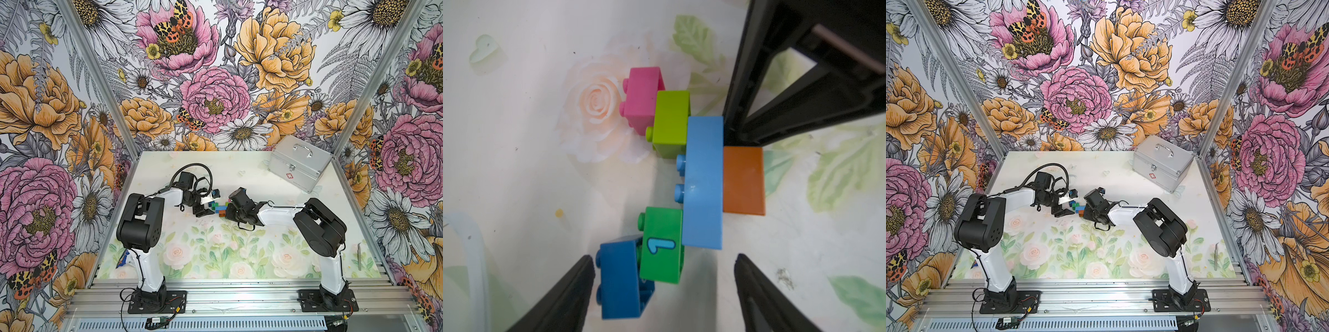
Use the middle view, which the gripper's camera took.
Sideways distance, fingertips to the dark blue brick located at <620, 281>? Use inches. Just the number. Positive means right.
-0.9

